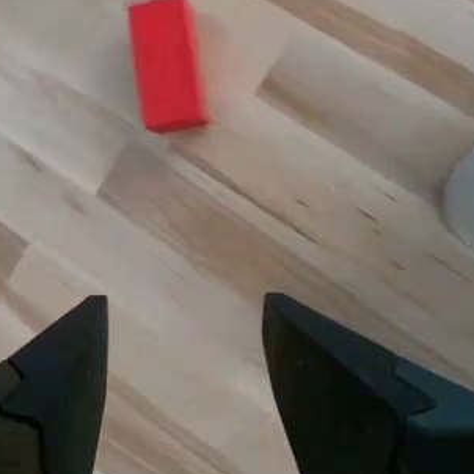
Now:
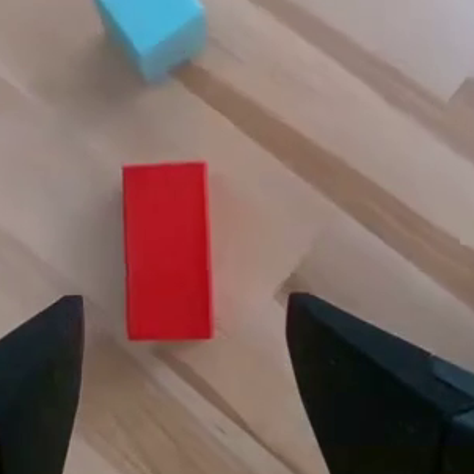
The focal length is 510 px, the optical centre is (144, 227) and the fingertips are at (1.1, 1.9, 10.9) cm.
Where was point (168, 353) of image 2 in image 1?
[180, 146]
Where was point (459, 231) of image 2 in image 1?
[391, 20]
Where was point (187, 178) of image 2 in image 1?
[173, 7]
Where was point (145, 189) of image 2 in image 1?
[144, 21]
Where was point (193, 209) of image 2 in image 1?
[180, 28]
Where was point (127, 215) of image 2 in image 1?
[134, 43]
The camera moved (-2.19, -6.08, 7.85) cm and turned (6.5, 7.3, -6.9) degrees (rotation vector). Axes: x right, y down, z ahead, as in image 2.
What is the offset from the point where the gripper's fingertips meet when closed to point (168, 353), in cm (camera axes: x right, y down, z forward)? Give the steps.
Same point in image 1: (180, 146)
Lens distortion: small
Without the rotation = (180, 146) rotated by (-6.5, -7.3, 6.9) degrees = (121, 205)
Parallax in y = 205 - 353 = -148 px
Pixels from centre = 205 - 227 = -22 px
Depth = (focal length × move down - pixels from centre × move ahead) / parallax = (510 × (-6.08) - (-22) × 7.85) / (-148) = (-3100.8 - (-172.7)) / (-148) = -2928.1 / (-148) = 19.8 cm
Right of the camera = (x - centre x) × depth / focal length = (168 - 144) × 19.8 / 510 = 0.9 cm
Down from the camera = (y - centre y) × depth / focal length = (353 - 227) × 19.8 / 510 = 4.9 cm
From the fingertips = (right, down, depth) - fingertips = (0.9, 4.9, 19.8) - (1.1, 1.9, 10.9) = (-0.2, 3.0, 8.9) cm
Is that point where the fingertips would close? no
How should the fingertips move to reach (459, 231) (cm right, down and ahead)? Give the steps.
Same point in image 1: (391, 20)
Lens distortion: small
Without the rotation = (391, 20) rotated by (-6.5, -7.3, 6.9) degrees = (326, 118)
Parallax in x = 326 - 459 = -133 px
Pixels from centre = 326 - 144 = 182 px
Depth = (focal length × move right - pixels from centre × move ahead) / parallax = (510 × (-2.19) - 182 × 7.85) / (-133) = (-1116.9 - 1428.7) / (-133) = -2545.6 / (-133) = 19.1 cm
Right of the camera = (x - centre x) × depth / focal length = (459 - 144) × 19.1 / 510 = 11.8 cm
Down from the camera = (y - centre y) × depth / focal length = (231 - 227) × 19.1 / 510 = 0.1 cm
From the fingertips = (right, down, depth) - fingertips = (11.8, 0.1, 19.1) - (1.1, 1.9, 10.9) = (10.7, -1.8, 8.2) cm
Is that point where the fingertips would close? no
